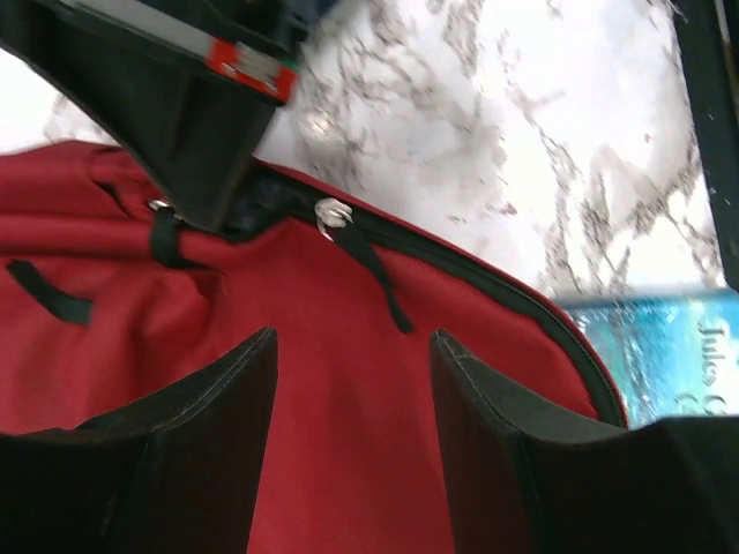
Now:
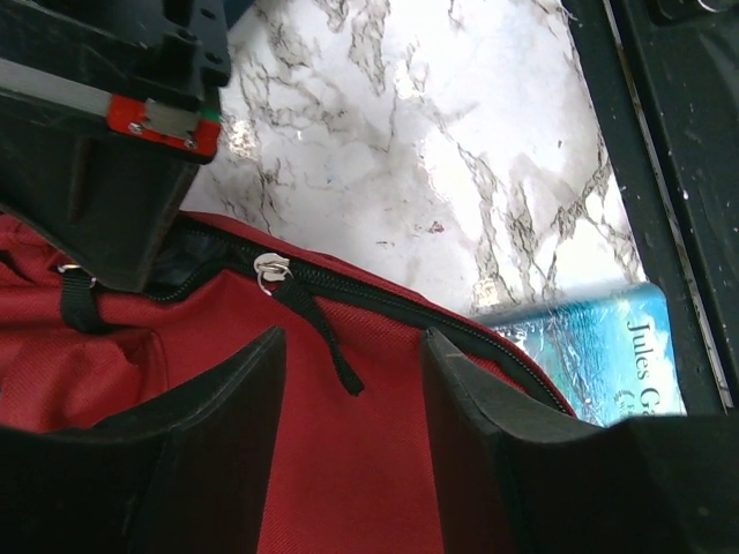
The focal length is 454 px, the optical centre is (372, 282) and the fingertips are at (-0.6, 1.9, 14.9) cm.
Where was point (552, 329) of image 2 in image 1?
[617, 321]
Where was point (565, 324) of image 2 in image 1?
[631, 318]
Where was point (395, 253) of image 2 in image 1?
[466, 230]
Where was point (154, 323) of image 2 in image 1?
[224, 262]
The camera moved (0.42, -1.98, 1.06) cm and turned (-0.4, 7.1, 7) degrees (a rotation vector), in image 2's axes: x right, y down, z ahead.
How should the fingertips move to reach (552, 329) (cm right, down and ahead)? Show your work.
Same point in image 1: (617, 321)
Lens distortion: small
Without the rotation = (617, 321) rotated by (0.4, -7.1, -7) degrees = (551, 291)
Disparity in y = 291 - 329 = -38 px
Pixels from centre = 291 - 282 = 9 px
Depth = (focal length * move down - pixels from centre * move ahead) / disparity = (454 * (-1.98) - 9 * 1.06) / (-38) = (-898.92 - 9.54) / (-38) = -908.46 / (-38) = 23.9 cm
Right of the camera = (x - centre x) * depth / focal length = (552 - 372) * 23.9 / 454 = 9.5 cm
Down from the camera = (y - centre y) * depth / focal length = (329 - 282) * 23.9 / 454 = 2.5 cm
From the fingertips = (right, down, depth) - fingertips = (9.5, 2.5, 23.9) - (-0.6, 1.9, 14.9) = (10.1, 0.6, 9.0) cm
Would closing now pinch that exact spot? no
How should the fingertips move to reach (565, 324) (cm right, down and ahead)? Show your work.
Same point in image 1: (631, 318)
Lens distortion: small
Without the rotation = (631, 318) rotated by (0.4, -7.1, -7) degrees = (563, 286)
Disparity in y = 286 - 324 = -38 px
Pixels from centre = 286 - 282 = 4 px
Depth = (focal length * move down - pixels from centre * move ahead) / disparity = (454 * (-1.98) - 4 * 1.06) / (-38) = (-898.92 - 4.24) / (-38) = -903.16 / (-38) = 23.8 cm
Right of the camera = (x - centre x) * depth / focal length = (565 - 372) * 23.8 / 454 = 10.1 cm
Down from the camera = (y - centre y) * depth / focal length = (324 - 282) * 23.8 / 454 = 2.2 cm
From the fingertips = (right, down, depth) - fingertips = (10.1, 2.2, 23.8) - (-0.6, 1.9, 14.9) = (10.7, 0.3, 8.9) cm
Would closing now pinch that exact spot? no
